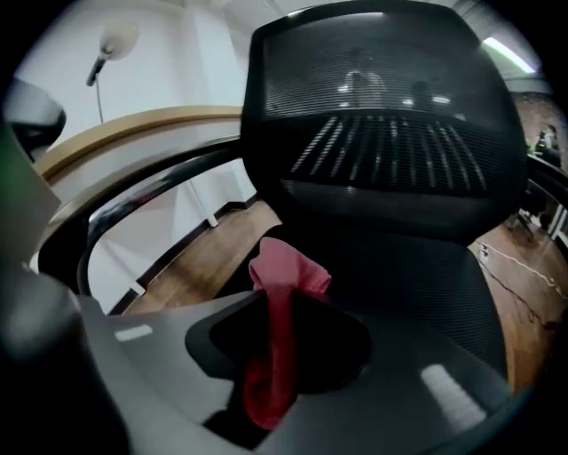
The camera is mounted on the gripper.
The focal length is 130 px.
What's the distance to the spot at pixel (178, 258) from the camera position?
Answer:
I'd estimate 995 millimetres.
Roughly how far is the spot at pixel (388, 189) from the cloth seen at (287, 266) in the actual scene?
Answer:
Straight line: 190 millimetres.
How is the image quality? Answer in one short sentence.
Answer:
The image is a bit soft, with strong fisheye distortion and dark corners.
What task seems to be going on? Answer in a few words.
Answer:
Handling a piece of fabric
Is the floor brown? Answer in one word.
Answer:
Yes
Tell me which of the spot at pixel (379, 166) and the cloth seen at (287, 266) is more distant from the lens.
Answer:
The spot at pixel (379, 166) is farther.
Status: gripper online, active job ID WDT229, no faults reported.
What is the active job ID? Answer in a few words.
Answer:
WDT229
